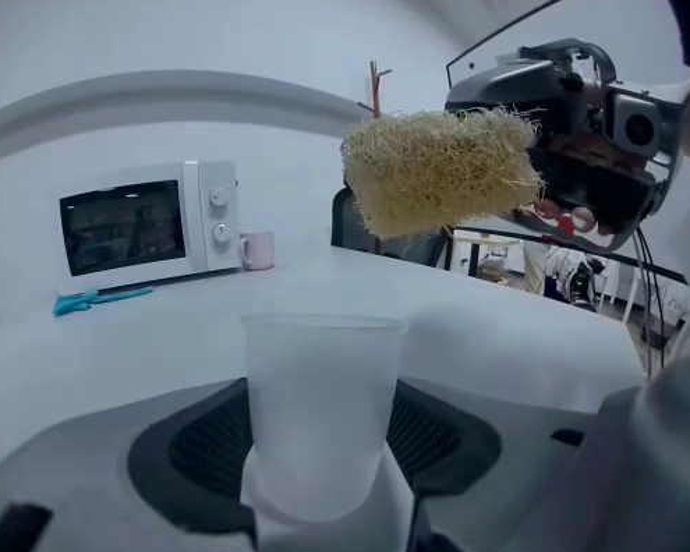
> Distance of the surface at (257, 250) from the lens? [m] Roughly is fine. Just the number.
0.46
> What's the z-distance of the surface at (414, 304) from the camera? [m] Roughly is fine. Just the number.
0.30
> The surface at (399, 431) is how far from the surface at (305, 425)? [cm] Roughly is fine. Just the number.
4
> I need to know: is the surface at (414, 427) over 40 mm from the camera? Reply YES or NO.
YES.
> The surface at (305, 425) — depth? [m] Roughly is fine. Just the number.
0.06
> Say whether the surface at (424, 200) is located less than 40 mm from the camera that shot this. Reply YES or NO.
NO.
